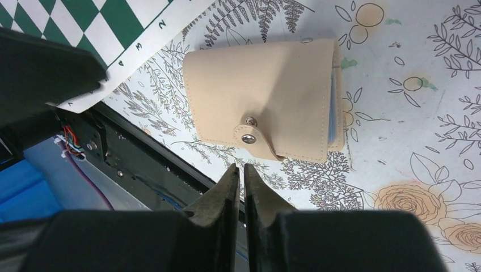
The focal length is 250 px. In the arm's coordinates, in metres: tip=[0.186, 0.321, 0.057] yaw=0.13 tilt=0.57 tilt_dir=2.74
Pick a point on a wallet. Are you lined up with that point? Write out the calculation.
Wallet: at (262, 88)
Going straight down, the gripper lands at: (261, 145)
Error right in the picture ≈ -0.004 m
Error up in the picture ≈ 0.038 m
Picture right, in the arm's axes = (cos(yaw), sin(yaw)) = (cos(0.13), sin(0.13)) = (0.992, 0.130)
Picture up, in the arm's axes = (-sin(yaw), cos(yaw)) = (-0.130, 0.992)
Move = error right · picture right + error up · picture up = -0.004 · (0.992, 0.130) + 0.038 · (-0.130, 0.992) = (-0.009, 0.037) m
Target = tip + move = (0.186, 0.321) + (-0.009, 0.037) = (0.177, 0.358) m
Length of the move = √((-0.009)² + 0.037²) = 0.038 m
Lined up (within 0.02 m)? 0.038 ≥ 0.02, so no
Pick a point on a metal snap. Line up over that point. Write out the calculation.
Metal snap: at (249, 139)
Going straight down, the gripper lands at: (261, 145)
Error right in the picture ≈ -0.009 m
Error up in the picture ≈ 0.004 m
Picture right, in the arm's axes = (cos(yaw), sin(yaw)) = (cos(0.13), sin(0.13)) = (0.992, 0.130)
Picture up, in the arm's axes = (-sin(yaw), cos(yaw)) = (-0.130, 0.992)
Move = error right · picture right + error up · picture up = -0.009 · (0.992, 0.130) + 0.004 · (-0.130, 0.992) = (-0.009, 0.003) m
Target = tip + move = (0.186, 0.321) + (-0.009, 0.003) = (0.177, 0.324) m
Length of the move = √((-0.009)² + 0.003²) = 0.009 m
Lined up to begin with (within 0.02 m)? 0.009 < 0.02, so yes
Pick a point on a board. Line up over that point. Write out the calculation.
Board: at (122, 29)
Going straight down, the gripper lands at: (261, 145)
Error right in the picture ≈ -0.143 m
Error up in the picture ≈ 0.061 m
Picture right, in the arm's axes = (cos(yaw), sin(yaw)) = (cos(0.13), sin(0.13)) = (0.992, 0.130)
Picture up, in the arm's axes = (-sin(yaw), cos(yaw)) = (-0.130, 0.992)
Move = error right · picture right + error up · picture up = -0.143 · (0.992, 0.130) + 0.061 · (-0.130, 0.992) = (-0.150, 0.042) m
Target = tip + move = (0.186, 0.321) + (-0.150, 0.042) = (0.036, 0.363) m
Length of the move = √((-0.150)² + 0.042²) = 0.156 m
Lined up to begin with (within 0.02 m)? 0.156 ≥ 0.02, so no
